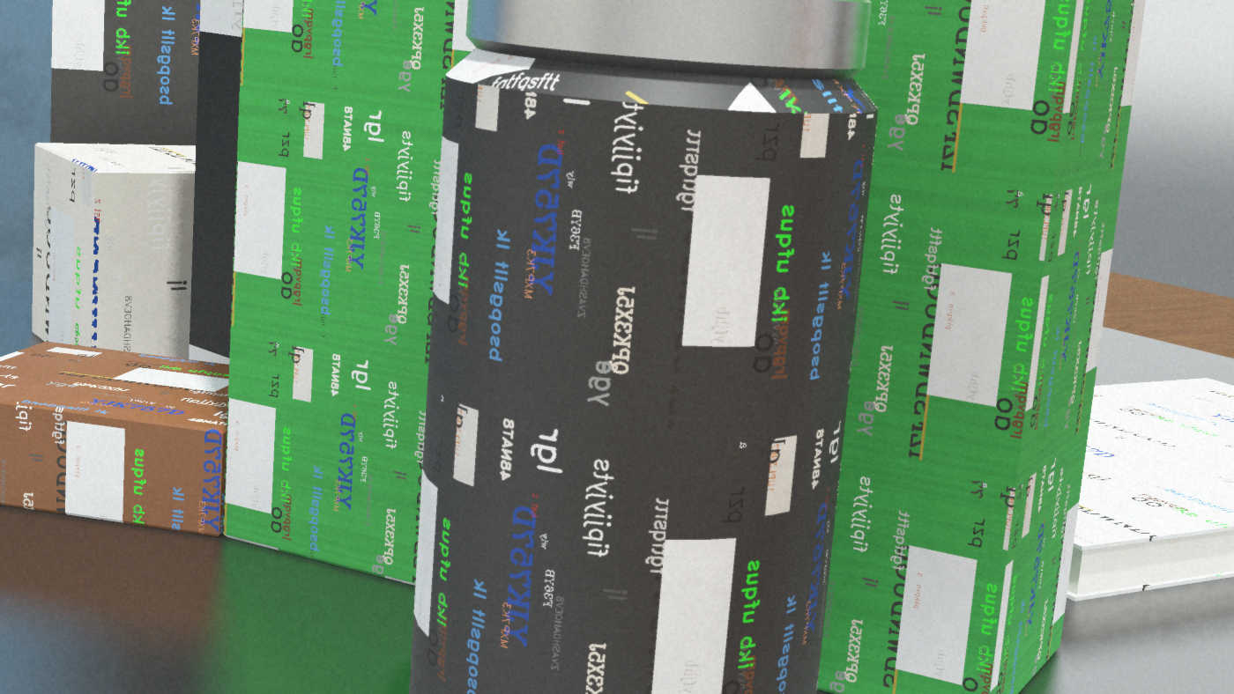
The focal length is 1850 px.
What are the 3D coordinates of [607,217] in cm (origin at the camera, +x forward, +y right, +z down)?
(29.3, -0.1, -2.1)

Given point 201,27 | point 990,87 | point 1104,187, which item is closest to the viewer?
point 990,87

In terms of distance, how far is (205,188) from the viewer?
55.4cm

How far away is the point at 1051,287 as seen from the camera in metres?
0.365

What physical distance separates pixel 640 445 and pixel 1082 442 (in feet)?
0.499

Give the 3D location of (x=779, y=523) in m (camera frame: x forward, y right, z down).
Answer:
(0.312, 0.027, 0.030)

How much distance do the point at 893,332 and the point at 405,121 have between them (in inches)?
4.85

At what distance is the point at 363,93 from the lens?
1.386 ft

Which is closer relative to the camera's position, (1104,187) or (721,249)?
(721,249)

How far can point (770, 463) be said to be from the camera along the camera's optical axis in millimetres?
308

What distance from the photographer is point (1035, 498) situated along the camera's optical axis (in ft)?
1.250

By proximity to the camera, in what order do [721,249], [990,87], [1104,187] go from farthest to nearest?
1. [1104,187]
2. [990,87]
3. [721,249]

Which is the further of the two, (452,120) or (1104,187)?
(1104,187)

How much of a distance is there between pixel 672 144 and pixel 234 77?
280mm

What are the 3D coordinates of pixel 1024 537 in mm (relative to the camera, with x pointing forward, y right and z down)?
(378, 83, 39)

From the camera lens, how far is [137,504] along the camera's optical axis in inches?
18.22

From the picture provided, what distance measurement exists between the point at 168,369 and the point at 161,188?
11.6 centimetres

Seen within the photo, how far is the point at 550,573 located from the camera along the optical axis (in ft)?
1.004

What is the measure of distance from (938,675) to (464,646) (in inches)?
4.35

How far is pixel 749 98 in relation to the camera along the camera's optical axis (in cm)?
29.3

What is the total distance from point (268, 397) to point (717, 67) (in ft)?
0.635

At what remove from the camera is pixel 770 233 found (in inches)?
11.71
